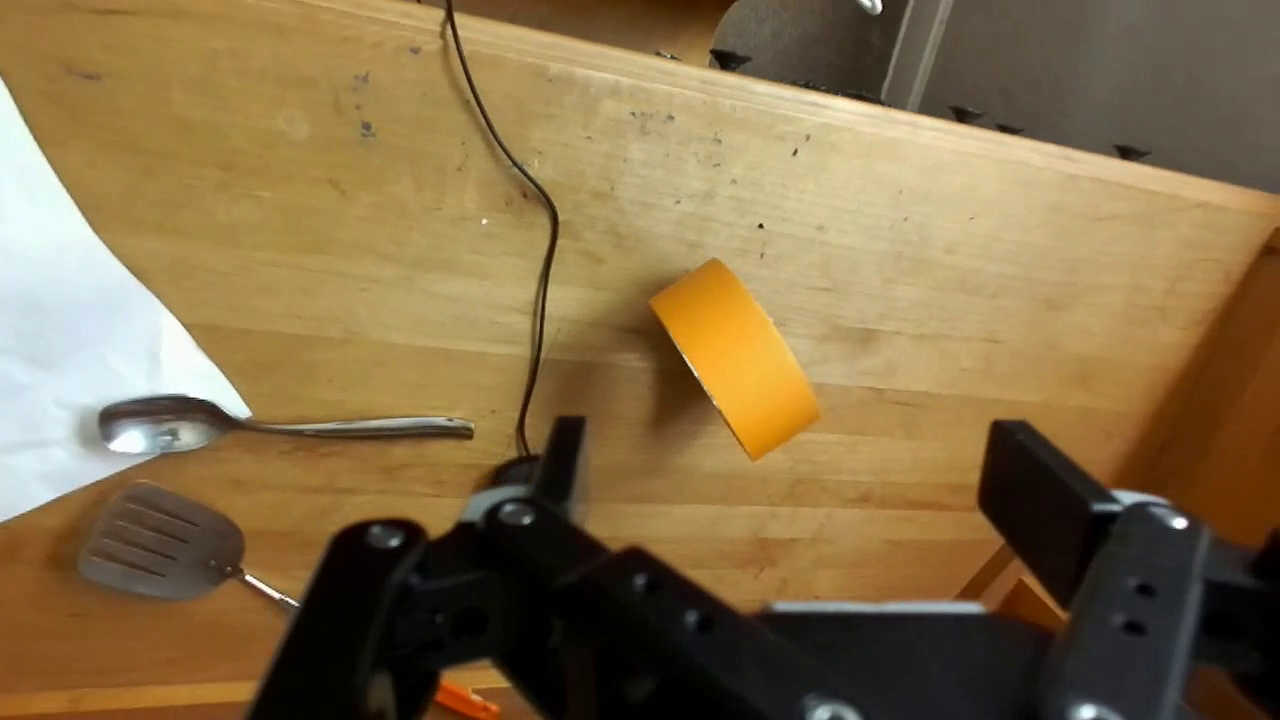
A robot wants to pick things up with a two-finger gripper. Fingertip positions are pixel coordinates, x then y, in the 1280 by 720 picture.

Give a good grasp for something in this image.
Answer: [[198, 359], [201, 470]]

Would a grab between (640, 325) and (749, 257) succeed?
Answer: No

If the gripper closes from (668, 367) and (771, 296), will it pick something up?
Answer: Yes

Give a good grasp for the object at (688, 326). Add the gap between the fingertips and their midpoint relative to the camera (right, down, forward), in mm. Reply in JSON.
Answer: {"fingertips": [[689, 401], [794, 334]], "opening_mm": 73, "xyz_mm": [56, 3, 430]}

